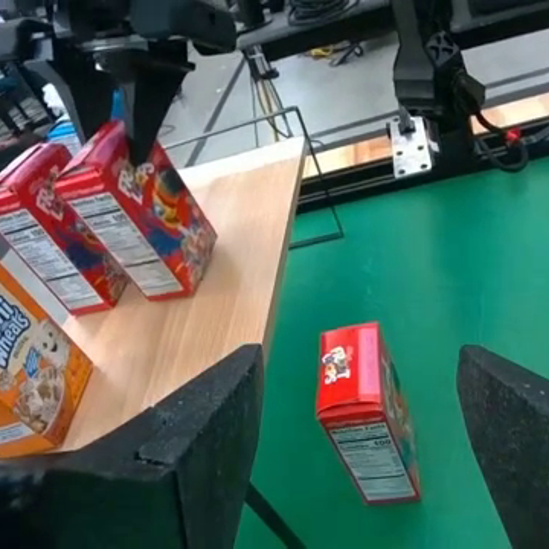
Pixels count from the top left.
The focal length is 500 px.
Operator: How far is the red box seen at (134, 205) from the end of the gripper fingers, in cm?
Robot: approximately 28.2 centimeters
